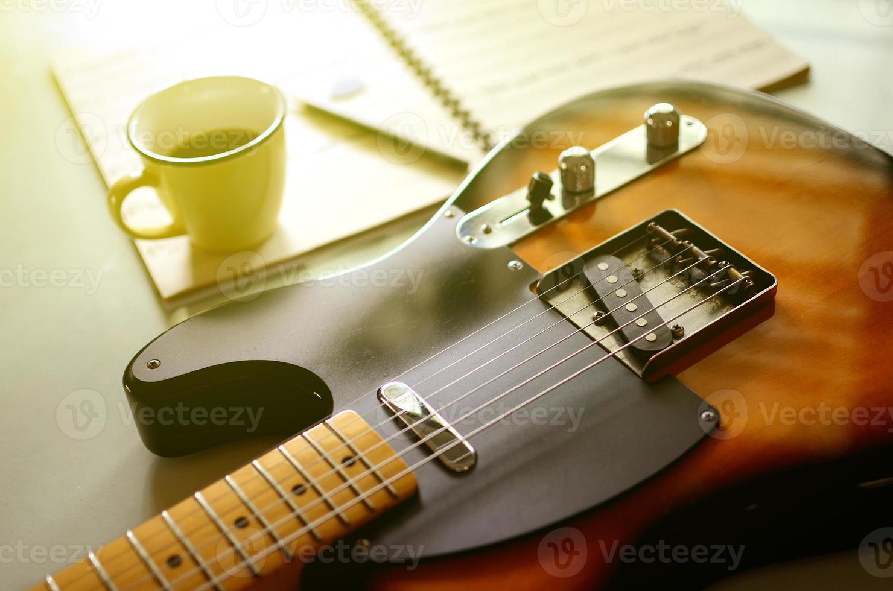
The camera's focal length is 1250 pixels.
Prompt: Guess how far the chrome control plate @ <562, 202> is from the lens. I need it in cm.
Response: Roughly 63.0 cm.

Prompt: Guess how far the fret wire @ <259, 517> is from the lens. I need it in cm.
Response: Roughly 48.6 cm.

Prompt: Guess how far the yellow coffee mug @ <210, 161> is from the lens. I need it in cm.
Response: Roughly 60.0 cm.

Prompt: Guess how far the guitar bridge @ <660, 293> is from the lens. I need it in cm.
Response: Roughly 57.0 cm.

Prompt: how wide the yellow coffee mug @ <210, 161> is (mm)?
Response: Probably around 86 mm.

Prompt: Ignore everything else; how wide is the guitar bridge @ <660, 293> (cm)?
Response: It measures about 7.2 cm.

